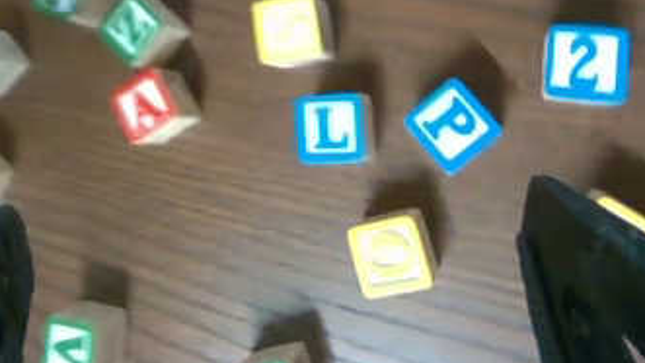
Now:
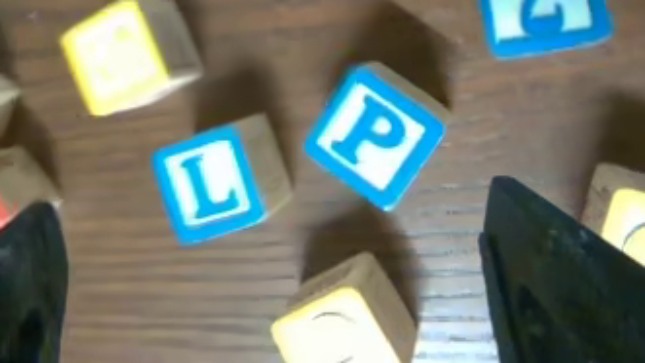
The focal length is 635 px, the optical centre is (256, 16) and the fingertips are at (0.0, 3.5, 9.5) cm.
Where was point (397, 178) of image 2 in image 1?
[461, 155]
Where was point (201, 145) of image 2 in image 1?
[333, 100]
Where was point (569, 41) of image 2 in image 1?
[596, 98]
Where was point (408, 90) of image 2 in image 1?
[481, 103]
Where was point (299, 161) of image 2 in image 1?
[388, 131]
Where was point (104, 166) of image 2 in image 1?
[240, 102]
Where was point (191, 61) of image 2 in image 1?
[330, 46]
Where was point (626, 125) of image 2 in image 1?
[618, 169]
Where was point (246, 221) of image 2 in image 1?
[351, 158]
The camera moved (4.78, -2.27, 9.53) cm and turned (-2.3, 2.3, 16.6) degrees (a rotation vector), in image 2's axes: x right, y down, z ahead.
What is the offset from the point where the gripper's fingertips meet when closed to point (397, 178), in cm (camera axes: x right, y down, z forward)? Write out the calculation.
In image 1: (461, 155)
Lens distortion: small
Without the rotation = (461, 155) rotated by (2.3, -2.3, -16.6) degrees = (459, 68)
Shift in y = 68 - 178 = -110 px
Pixels from centre = 68 - 16 = 52 px
Depth = (focal length * move down - pixels from centre * move ahead) / shift = (635 * (-2.27) - 52 * 9.53) / (-110) = (-1441.45 - 495.56) / (-110) = -1937.01 / (-110) = 17.6 cm
Right of the camera = (x - centre x) * depth / focal length = (397 - 256) * 17.6 / 635 = 3.9 cm
Down from the camera = (y - centre y) * depth / focal length = (178 - 16) * 17.6 / 635 = 4.5 cm
From the fingertips = (right, down, depth) - fingertips = (3.9, 4.5, 17.6) - (0.0, 3.5, 9.5) = (3.9, 1.0, 8.1) cm
Would closing now pinch that exact spot? no
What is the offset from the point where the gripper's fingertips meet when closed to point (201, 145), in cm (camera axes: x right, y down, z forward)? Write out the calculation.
In image 1: (333, 100)
Lens distortion: small
Without the rotation = (333, 100) rotated by (2.3, -2.3, -16.6) degrees = (324, 53)
Shift in x = 324 - 201 = 123 px
Pixels from centre = 324 - 256 = 68 px
Depth = (focal length * move right - pixels from centre * move ahead) / shift = (635 * 4.78 - 68 * 9.53) / 123 = (3035.3 - 648.04) / 123 = 2387.26 / 123 = 19.4 cm
Right of the camera = (x - centre x) * depth / focal length = (201 - 256) * 19.4 / 635 = -1.7 cm
Down from the camera = (y - centre y) * depth / focal length = (145 - 16) * 19.4 / 635 = 3.9 cm
From the fingertips = (right, down, depth) - fingertips = (-1.7, 3.9, 19.4) - (0.0, 3.5, 9.5) = (-1.7, 0.4, 9.9) cm
Would closing now pinch that exact spot? no
